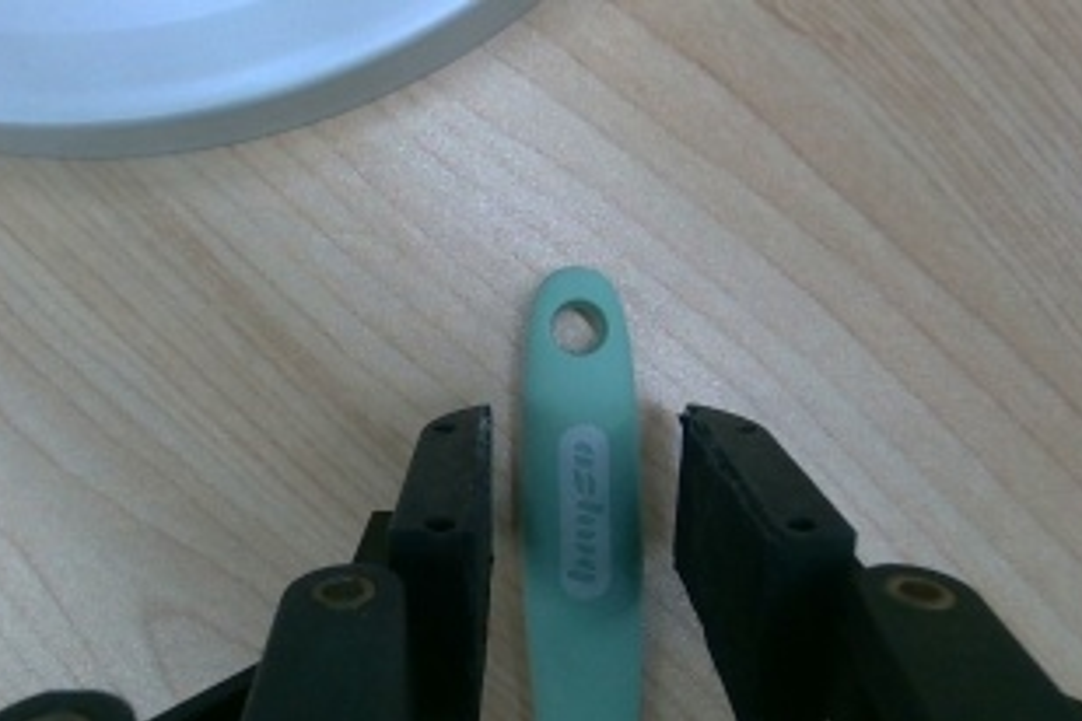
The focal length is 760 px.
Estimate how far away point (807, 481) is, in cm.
7.8
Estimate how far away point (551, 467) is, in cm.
10.9
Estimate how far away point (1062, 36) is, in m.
0.117
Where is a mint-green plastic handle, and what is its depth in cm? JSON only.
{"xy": [579, 463], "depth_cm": 10.9}
